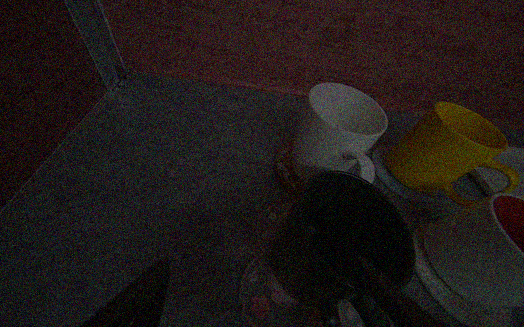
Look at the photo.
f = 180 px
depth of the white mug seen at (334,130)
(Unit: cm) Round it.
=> approx. 17 cm
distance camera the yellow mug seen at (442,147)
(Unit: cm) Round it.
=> approx. 22 cm
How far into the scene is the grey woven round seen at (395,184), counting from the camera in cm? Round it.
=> approx. 29 cm
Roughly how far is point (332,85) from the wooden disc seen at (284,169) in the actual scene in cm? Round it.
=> approx. 11 cm
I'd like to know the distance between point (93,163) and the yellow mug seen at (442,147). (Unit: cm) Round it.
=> approx. 43 cm
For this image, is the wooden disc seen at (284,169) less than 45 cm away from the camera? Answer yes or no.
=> yes
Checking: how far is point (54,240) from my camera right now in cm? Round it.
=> approx. 18 cm
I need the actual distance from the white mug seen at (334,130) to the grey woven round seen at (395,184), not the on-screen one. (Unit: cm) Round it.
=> approx. 20 cm
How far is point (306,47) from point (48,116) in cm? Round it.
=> approx. 44 cm
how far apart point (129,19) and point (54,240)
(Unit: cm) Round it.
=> approx. 35 cm
